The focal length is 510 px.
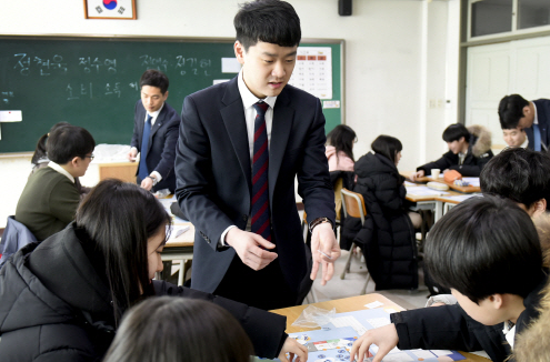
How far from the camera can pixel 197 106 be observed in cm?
158

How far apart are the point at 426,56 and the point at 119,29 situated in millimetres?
3834

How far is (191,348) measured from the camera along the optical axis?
590 millimetres

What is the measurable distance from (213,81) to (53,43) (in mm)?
1675

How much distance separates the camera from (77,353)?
957 mm

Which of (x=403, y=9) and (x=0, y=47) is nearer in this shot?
(x=0, y=47)

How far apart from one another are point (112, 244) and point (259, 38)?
2.34ft

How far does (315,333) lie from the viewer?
4.58 ft

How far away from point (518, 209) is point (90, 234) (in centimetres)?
84

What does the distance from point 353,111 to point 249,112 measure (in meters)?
5.13

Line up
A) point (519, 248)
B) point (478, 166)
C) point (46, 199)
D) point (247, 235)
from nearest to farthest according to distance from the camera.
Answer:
point (519, 248)
point (247, 235)
point (46, 199)
point (478, 166)

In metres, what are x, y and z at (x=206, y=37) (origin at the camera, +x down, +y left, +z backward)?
(-1.61, 0.77, -5.87)

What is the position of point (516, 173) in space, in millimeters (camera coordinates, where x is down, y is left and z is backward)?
(-25, -818, -1709)

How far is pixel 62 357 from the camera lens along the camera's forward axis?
37.1 inches

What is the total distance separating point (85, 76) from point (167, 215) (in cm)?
482

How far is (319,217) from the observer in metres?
1.52

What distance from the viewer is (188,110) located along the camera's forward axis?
160cm

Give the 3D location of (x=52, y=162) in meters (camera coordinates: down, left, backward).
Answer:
(-0.09, 1.15, -2.72)

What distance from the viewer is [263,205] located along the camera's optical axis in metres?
1.59

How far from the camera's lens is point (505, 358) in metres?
1.22

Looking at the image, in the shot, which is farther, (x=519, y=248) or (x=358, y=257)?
(x=358, y=257)

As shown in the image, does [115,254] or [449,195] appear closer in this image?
[115,254]

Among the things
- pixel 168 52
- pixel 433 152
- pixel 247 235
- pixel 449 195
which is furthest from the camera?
pixel 433 152
